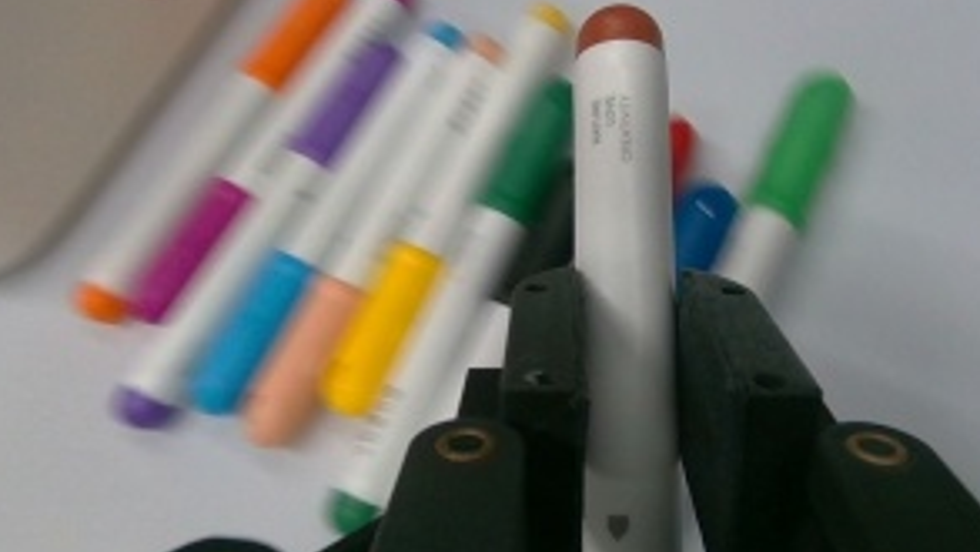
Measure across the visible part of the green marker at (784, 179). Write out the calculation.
Physical size ≈ 1.4 cm
Endpoints: (761, 169), (813, 191)
Size in pixels = √((813 - 761)² + (191 - 169)²) = 56 px
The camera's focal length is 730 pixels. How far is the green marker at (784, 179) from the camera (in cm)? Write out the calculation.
Distance from the camera = focal length · physical size / size in pixels = 730 · 1.4 / 56 = 18.2 cm
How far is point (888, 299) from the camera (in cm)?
17.4
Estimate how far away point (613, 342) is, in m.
0.094
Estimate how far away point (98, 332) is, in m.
0.215
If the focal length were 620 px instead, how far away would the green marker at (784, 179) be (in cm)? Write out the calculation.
Distance from the camera = focal length · physical size / size in pixels = 620 · 1.4 / 56 = 15.5 cm
